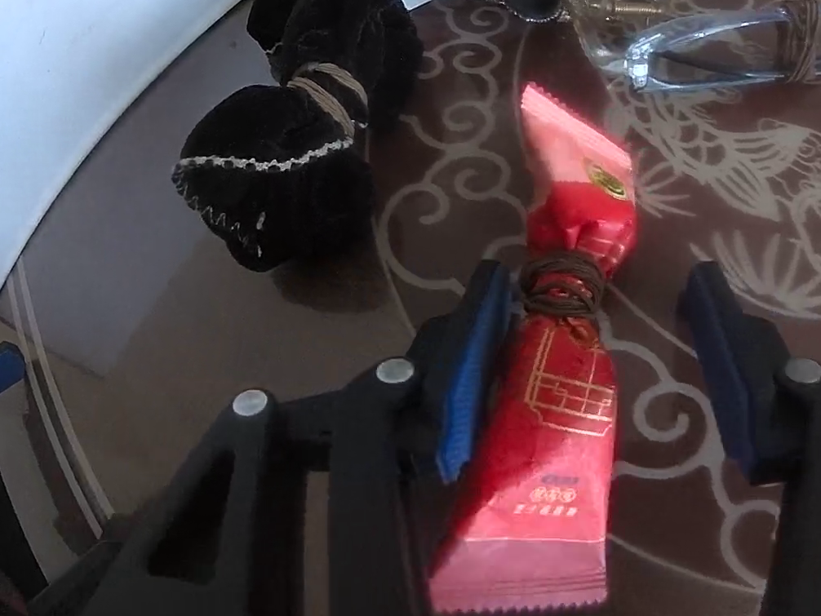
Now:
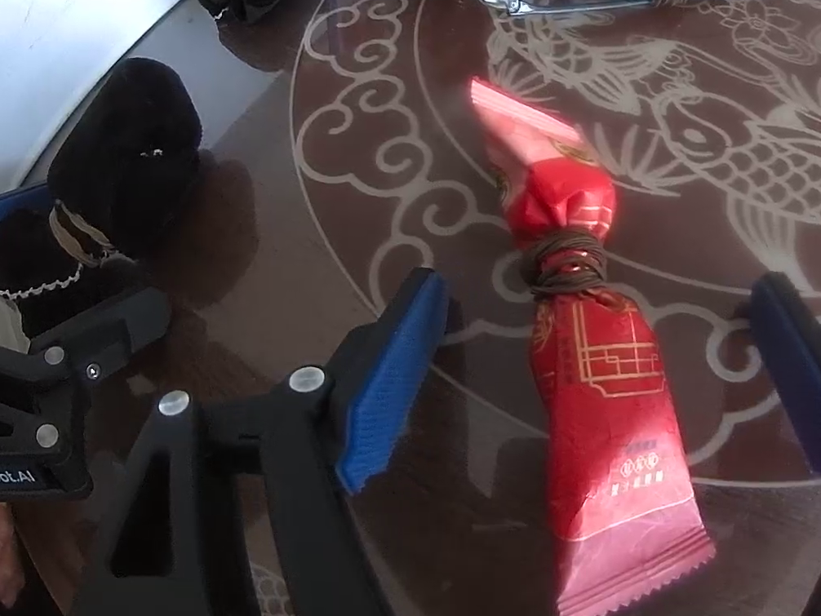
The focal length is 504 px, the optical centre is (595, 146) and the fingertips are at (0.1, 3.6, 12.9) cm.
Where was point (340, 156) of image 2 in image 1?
[438, 255]
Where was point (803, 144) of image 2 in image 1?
out of view
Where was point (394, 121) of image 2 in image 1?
[501, 215]
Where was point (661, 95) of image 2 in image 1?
[799, 197]
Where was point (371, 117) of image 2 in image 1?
[472, 205]
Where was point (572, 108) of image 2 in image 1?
[708, 210]
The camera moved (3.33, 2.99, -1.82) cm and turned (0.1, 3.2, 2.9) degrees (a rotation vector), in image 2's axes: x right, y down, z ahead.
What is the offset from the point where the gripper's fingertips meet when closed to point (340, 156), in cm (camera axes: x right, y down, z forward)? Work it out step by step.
Match in image 1: (438, 255)
Lens distortion: significant, but it mostly cancels in the depth
Corrected for the turn = (438, 255) rotated by (-0.1, -3.2, -2.9) degrees = (412, 267)
Shift in y = 267 - 156 = 111 px
Pixels from centre = 267 - 146 = 121 px
Depth = (focal length · move down - pixels from centre · move ahead) / shift = (504 · 2.99 - 121 · (-1.82)) / 111 = (1506.96 - (-220.22)) / 111 = 1727.18 / 111 = 15.6 cm
Right of the camera ≈ -8.7 cm
Down from the camera ≈ 0.3 cm
Offset = (right, down, depth) - fingertips = (-8.7, 0.3, 15.6) - (0.1, 3.6, 12.9) = (-8.8, -3.3, 2.7) cm
If I closed now, would that point be between the fingertips? no
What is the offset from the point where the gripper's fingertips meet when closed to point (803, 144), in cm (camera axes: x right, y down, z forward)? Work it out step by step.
Match in image 1: out of view, so can't triangulate
Depth by eye ≈ 15.6 cm
Right of the camera ≈ 6.9 cm
Down from the camera ≈ -0.1 cm
Offset = (right, down, depth) - fingertips = (6.9, -0.1, 15.6) - (0.1, 3.6, 12.9) = (6.8, -3.7, 2.7) cm
If I closed now, would that point be between the fingertips? no
